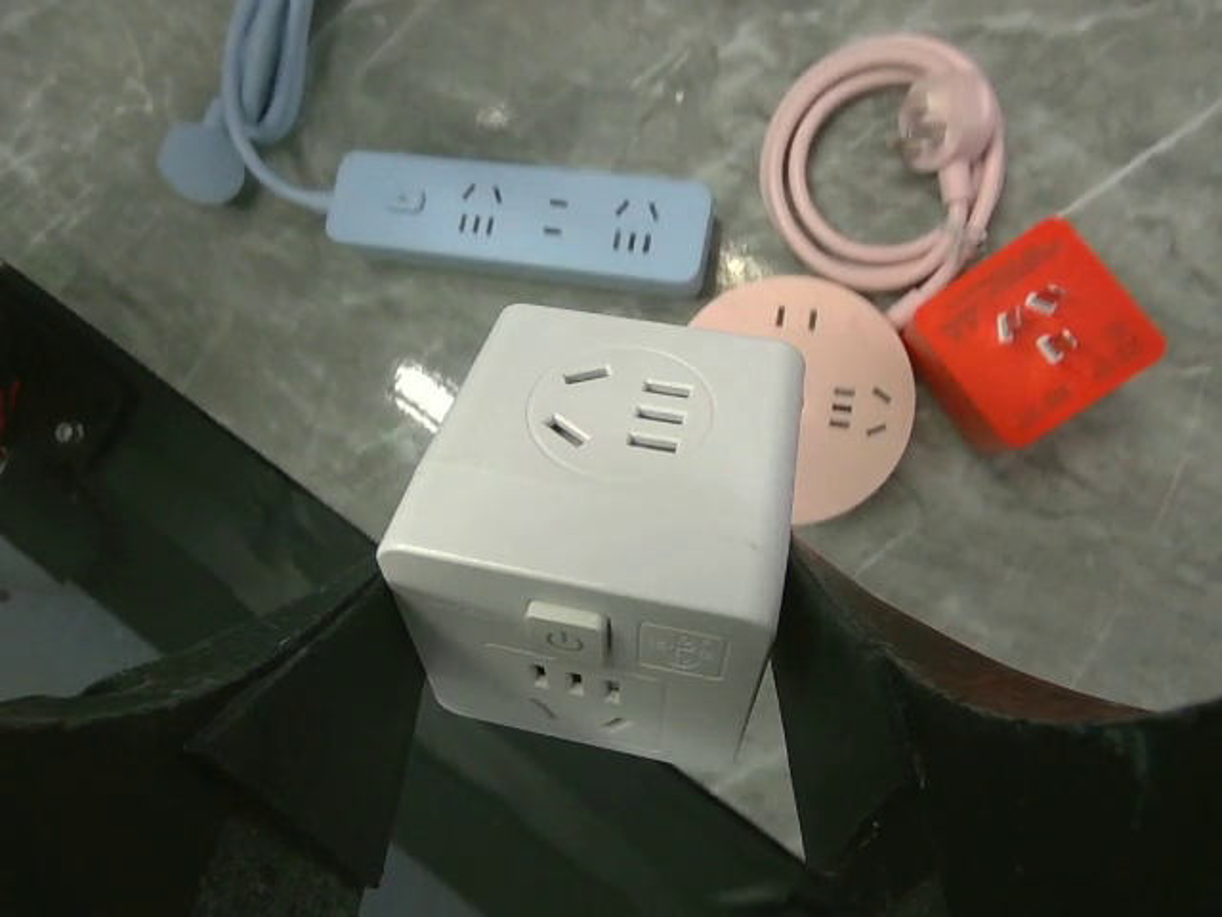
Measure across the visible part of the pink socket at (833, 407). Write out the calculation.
Actual span ≈ 9.3 cm
Edges: (769, 279), (875, 488)
Span in pixels = √((875 − 769)² + (488 − 279)²) = 234 px
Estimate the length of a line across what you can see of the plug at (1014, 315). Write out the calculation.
Actual span ≈ 6.0 cm
Edges: (979, 264), (1080, 411)
Span in pixels = √((1080 − 979)² + (411 − 264)²) = 178 px
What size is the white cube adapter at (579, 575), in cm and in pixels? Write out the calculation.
Actual span ≈ 7.8 cm
Edges: (544, 732), (638, 322)
Span in pixels = √((638 − 544)² + (732 − 322)²) = 421 px
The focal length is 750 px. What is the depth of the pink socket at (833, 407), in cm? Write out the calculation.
Distance from the camera = focal length × actual span ÷ span in pixels = 750 × 9.3 ÷ 234 = 29.8 cm
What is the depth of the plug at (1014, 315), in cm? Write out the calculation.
Distance from the camera = focal length × actual span ÷ span in pixels = 750 × 6.0 ÷ 178 = 25.3 cm
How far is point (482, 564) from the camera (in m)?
0.107
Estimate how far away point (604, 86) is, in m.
0.343
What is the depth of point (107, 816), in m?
0.058
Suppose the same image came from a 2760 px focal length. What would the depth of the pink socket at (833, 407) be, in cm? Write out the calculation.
Distance from the camera = focal length × actual span ÷ span in pixels = 2760 × 9.3 ÷ 234 = 109.7 cm
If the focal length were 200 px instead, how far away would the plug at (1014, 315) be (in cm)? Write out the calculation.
Distance from the camera = focal length × actual span ÷ span in pixels = 200 × 6.0 ÷ 178 = 6.7 cm
